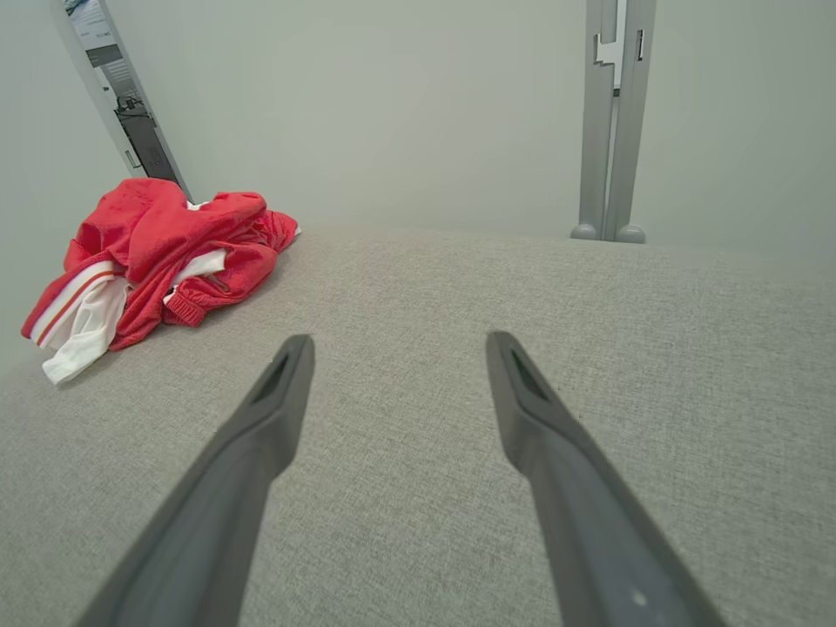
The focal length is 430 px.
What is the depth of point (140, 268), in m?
0.367
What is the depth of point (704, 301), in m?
0.276
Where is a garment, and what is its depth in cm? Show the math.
Location: (169, 253)
Edges: (22, 330), (261, 197)
Span in the image = √((261 − 22)² + (330 − 197)²) = 274 px
Physical span ≈ 23.5 cm
Distance from the camera = focal length × physical span / span in the image = 430 × 23.5 / 274 = 36.9 cm
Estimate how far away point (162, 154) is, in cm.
108.9
